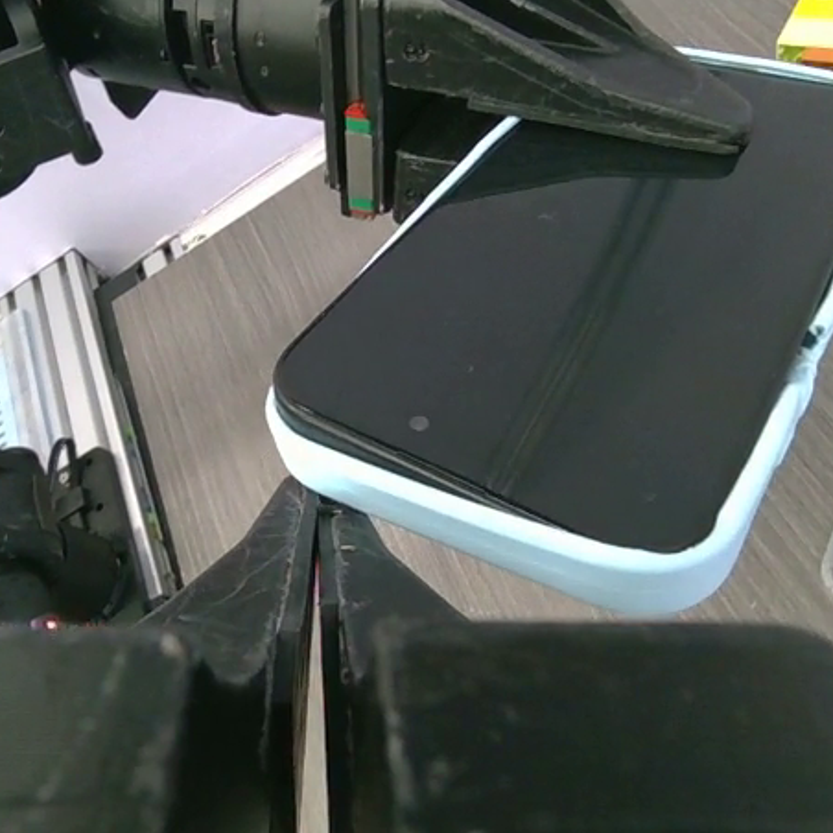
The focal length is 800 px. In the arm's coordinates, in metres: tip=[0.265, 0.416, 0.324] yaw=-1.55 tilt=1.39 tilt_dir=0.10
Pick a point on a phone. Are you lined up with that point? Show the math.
Phone: pixel (546, 360)
Where the gripper would land if it went straight down: (573, 703)
Gap right in the image ≈ 0.046 m (measured in the arm's xy plane; from this camera angle, the point appears left of the landing spot)
Gap up in the image ≈ 0.011 m
Image right, in the arm's axes = (cos(yaw), sin(yaw)) = (cos(-1.55), sin(-1.55)) = (0.021, -1.000)
Image up, in the arm's axes = (-sin(yaw), cos(yaw)) = (1.000, 0.021)
Move = gap right × image right + gap up × image up = 0.046 × (0.021, -1.000) + 0.011 × (1.000, 0.021) = (0.012, -0.046) m
Goal = tip + move = (0.265, 0.416) + (0.012, -0.046) = (0.277, 0.370) m
Distance to move = √(0.012² + (-0.046)²) = 0.048 m
Lined up (within 0.02 m)? 0.048 ≥ 0.02, so no
